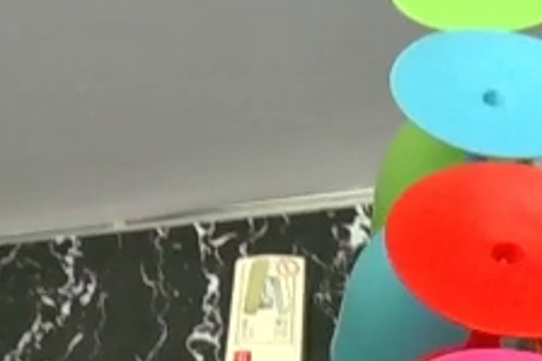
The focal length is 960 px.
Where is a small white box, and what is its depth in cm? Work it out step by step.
Pixel: (267, 328)
Edges: (228, 329), (306, 329)
Apparent span = 306 - 228 = 78 px
True span: about 5.6 cm
Depth = focal length * true span / apparent span = 960 * 5.6 / 78 = 68.9 cm
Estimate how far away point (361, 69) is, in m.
0.75
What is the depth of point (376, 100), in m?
0.77
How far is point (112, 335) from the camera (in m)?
0.77
